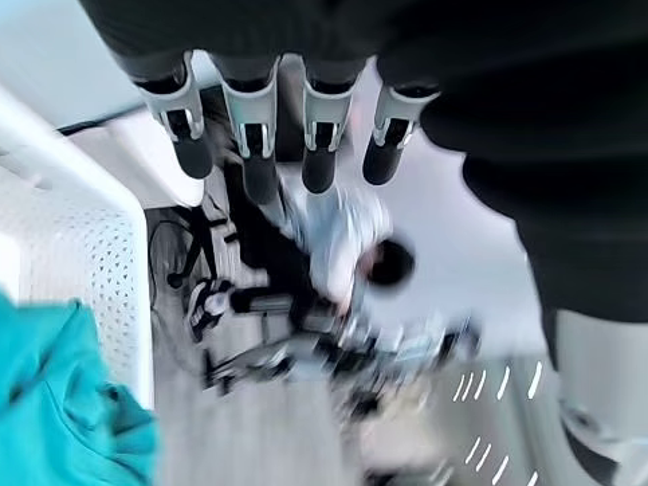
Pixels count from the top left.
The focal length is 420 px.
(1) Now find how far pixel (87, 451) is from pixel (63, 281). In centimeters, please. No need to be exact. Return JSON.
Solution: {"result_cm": 17}
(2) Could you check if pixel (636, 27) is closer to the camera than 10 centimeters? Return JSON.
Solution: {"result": true}
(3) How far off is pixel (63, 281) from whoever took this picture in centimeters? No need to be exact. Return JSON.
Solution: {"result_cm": 38}
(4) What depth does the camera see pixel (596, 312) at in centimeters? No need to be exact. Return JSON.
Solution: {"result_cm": 13}
